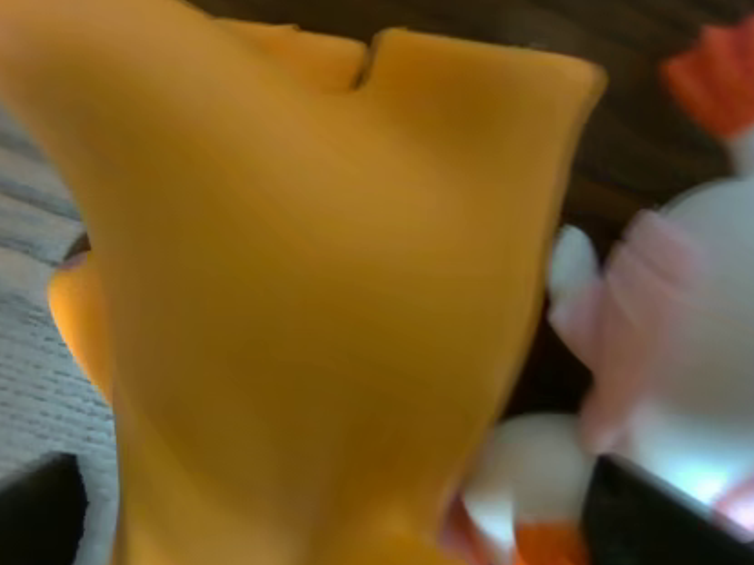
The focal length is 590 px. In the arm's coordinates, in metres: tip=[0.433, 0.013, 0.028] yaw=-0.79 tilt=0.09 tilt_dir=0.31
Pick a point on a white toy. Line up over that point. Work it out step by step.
White toy: pixel (733, 327)
Going straight down, the gripper lands at: (312, 360)
Offset right in the picture: about 0.061 m
Offset up in the picture: about 0.029 m
Picture right, in the arm's axes = (cos(yaw), sin(yaw)) = (cos(-0.79), sin(-0.79)) = (0.704, -0.710)
Picture up, in the arm's axes = (-sin(yaw), cos(yaw)) = (0.710, 0.704)
Move = offset right * picture right + offset up * picture up = 0.061 * (0.704, -0.710) + 0.029 * (0.710, 0.704) = (0.064, -0.023) m
Target = tip + move = (0.433, 0.013) + (0.064, -0.023) = (0.497, -0.010) m
Length of the move = sqrt(0.064^2 + (-0.023)^2) = 0.068 m
Lined up to begin with (within 0.02 m)? 0.068 >= 0.02, so no
